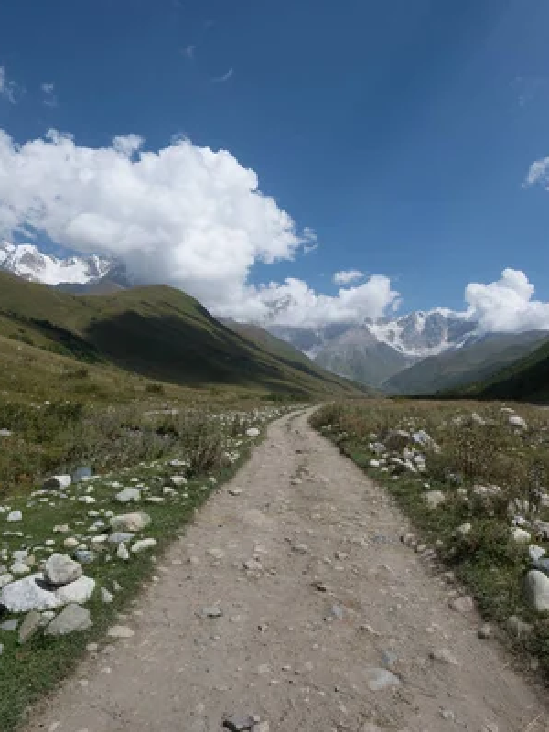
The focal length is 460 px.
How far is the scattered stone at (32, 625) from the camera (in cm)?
523.4
